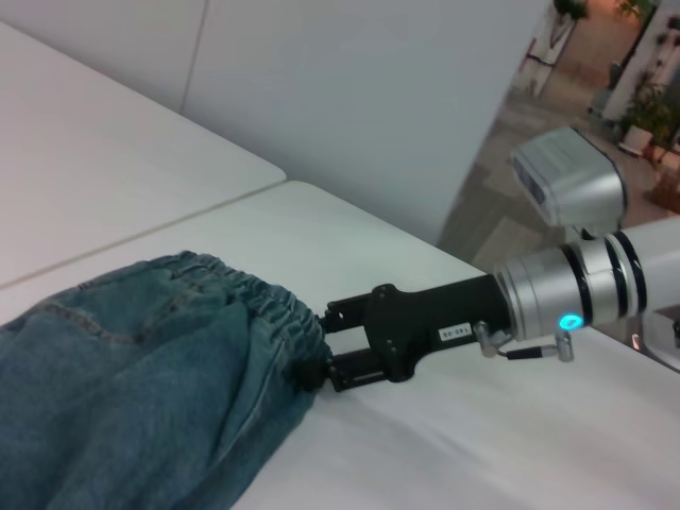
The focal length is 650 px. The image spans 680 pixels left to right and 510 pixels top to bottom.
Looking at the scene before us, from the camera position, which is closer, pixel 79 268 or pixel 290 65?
pixel 79 268

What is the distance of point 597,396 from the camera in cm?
58.0

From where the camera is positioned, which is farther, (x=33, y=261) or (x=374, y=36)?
(x=374, y=36)

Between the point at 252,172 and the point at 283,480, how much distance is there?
1.519 ft

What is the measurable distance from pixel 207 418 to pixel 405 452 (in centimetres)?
13.9

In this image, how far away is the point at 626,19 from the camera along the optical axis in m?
4.088

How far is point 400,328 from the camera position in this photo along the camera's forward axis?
1.335ft

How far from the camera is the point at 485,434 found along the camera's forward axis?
47.7 centimetres

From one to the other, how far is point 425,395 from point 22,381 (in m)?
0.278

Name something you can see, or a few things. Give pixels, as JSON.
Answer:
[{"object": "ruffled band", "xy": [271, 308]}]

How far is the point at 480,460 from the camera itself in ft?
1.470

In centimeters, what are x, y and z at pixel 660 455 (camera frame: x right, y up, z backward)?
(26.6, -16.1, -53.2)

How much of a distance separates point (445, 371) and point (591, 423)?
5.06 inches

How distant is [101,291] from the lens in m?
0.416

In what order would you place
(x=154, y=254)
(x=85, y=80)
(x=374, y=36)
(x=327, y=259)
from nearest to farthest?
(x=154, y=254), (x=327, y=259), (x=374, y=36), (x=85, y=80)

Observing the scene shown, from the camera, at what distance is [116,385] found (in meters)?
0.365

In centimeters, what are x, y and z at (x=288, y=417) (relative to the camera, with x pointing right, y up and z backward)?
(-2.8, -10.1, -41.1)

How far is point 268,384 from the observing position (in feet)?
1.312
